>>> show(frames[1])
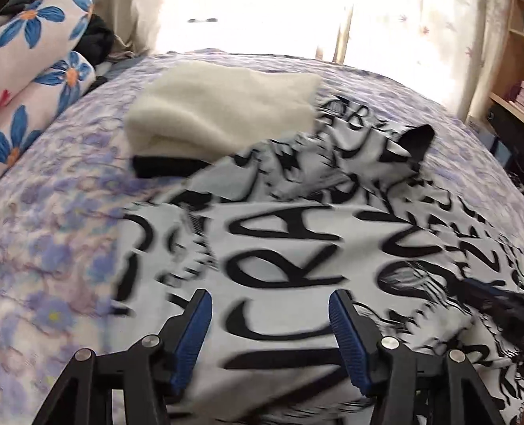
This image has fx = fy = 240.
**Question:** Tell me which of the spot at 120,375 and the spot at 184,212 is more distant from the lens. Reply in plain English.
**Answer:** Ranking the spot at 120,375 and the spot at 184,212 by depth, the farther comes out as the spot at 184,212.

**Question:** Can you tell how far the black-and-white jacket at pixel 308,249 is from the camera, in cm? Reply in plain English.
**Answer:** The depth of the black-and-white jacket at pixel 308,249 is 22.8 cm.

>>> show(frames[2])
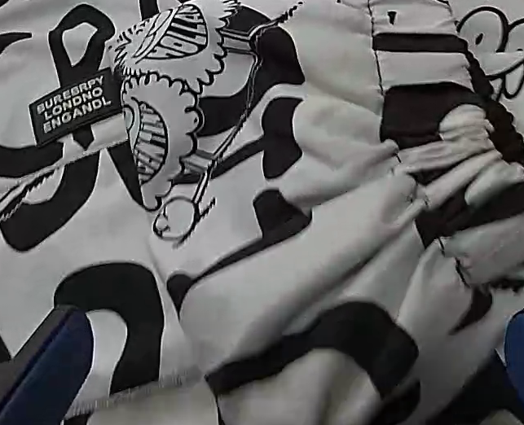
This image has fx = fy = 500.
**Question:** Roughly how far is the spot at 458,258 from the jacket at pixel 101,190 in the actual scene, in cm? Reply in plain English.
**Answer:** The distance separating the spot at 458,258 and the jacket at pixel 101,190 is roughly 13.8 cm.

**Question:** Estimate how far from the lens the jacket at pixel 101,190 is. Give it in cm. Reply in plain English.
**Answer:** The distance between the lens and the jacket at pixel 101,190 is 19.3 cm.

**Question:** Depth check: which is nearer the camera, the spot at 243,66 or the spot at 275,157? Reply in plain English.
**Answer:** Comparing the spot at 243,66 with the spot at 275,157, the nearer to the camera is the spot at 275,157.

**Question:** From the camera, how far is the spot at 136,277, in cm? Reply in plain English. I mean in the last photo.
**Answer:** The spot at 136,277 lies at roughly 17.2 cm from the camera.

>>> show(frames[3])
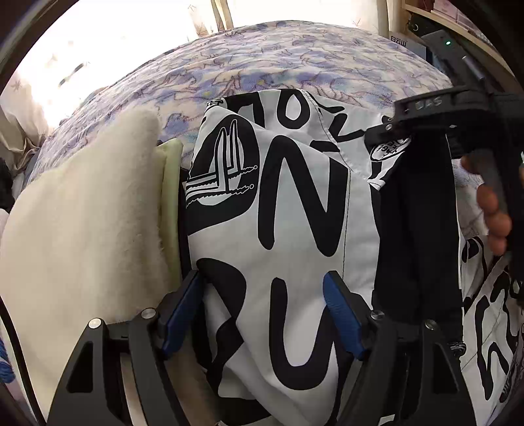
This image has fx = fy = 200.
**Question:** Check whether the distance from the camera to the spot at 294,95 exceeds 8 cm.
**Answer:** yes

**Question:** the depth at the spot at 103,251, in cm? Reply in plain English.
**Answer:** The spot at 103,251 is at a depth of 7.8 cm.

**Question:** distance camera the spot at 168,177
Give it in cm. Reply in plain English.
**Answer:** The distance between the lens and the spot at 168,177 is 12.7 cm.

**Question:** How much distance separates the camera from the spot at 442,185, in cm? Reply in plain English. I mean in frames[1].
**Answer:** The distance from the camera to the spot at 442,185 comes out to 38.7 cm.

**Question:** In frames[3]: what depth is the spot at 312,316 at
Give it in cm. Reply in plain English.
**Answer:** The camera is separated from the spot at 312,316 by 10.3 cm.

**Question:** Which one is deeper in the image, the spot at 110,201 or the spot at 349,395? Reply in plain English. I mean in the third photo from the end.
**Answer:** Between the spot at 349,395 and the spot at 110,201, the greater distance from the camera belongs to the spot at 110,201.

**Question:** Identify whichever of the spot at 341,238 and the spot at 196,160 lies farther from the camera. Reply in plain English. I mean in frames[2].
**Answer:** Measured from the camera, the farther of the spot at 341,238 and the spot at 196,160 is the spot at 196,160.

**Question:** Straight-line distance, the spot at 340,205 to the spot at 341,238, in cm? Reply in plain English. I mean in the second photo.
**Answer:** The spot at 341,238 lies at a distance from the spot at 340,205 of about 1.0 cm.

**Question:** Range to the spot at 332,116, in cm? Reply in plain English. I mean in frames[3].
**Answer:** The camera is separated from the spot at 332,116 by 17.4 cm.

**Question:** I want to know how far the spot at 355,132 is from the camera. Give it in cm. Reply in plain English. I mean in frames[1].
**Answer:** The spot at 355,132 appears at a camera distance of 32.5 cm.

